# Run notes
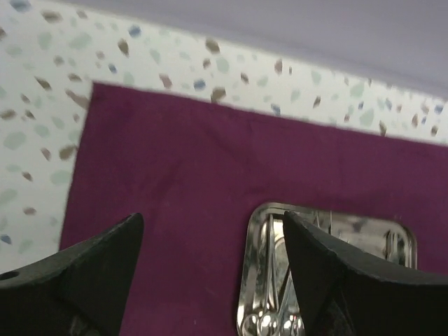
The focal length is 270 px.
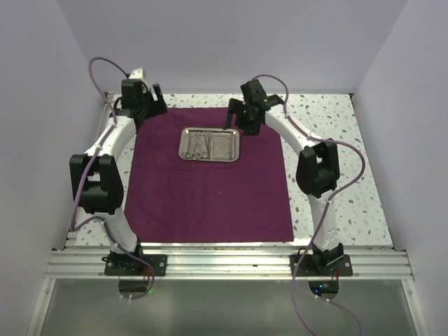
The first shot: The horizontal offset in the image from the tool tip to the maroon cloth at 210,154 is 0.5 in to the left.
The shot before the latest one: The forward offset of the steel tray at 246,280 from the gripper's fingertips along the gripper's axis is 1.3 in.
